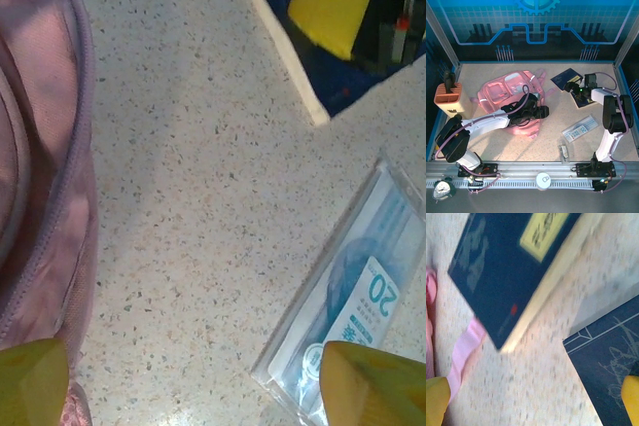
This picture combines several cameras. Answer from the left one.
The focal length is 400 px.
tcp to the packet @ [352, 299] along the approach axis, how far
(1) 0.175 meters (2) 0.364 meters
1
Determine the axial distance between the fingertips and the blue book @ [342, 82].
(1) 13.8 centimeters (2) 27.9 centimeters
2
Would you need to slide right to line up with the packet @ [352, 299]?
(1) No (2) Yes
2
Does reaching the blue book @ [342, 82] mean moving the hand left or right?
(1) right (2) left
1
